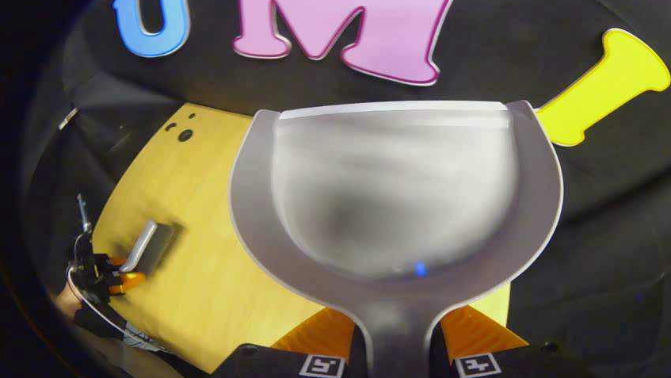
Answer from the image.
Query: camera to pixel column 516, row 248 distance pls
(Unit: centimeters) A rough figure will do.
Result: About 11 centimeters from the camera.
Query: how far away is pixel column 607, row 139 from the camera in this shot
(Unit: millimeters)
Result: Depth: 239 millimeters.
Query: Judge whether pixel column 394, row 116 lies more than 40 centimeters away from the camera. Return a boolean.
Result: False
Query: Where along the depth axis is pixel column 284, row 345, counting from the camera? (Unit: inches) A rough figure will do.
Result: About 3 inches from the camera.
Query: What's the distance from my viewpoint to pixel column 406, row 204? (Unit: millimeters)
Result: Roughly 161 millimeters from the viewpoint.
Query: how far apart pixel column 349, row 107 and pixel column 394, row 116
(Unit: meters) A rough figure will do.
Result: 0.03 meters or so.
